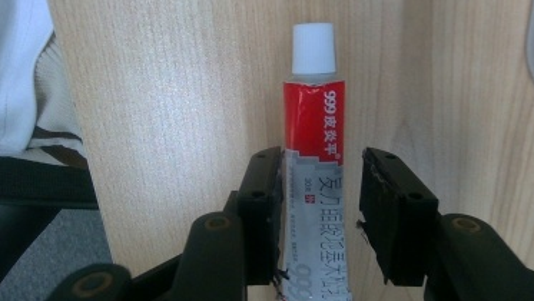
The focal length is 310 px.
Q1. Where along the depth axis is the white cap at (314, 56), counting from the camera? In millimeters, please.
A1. Around 83 millimeters.

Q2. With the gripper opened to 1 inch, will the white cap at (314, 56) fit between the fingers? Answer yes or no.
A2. Yes.

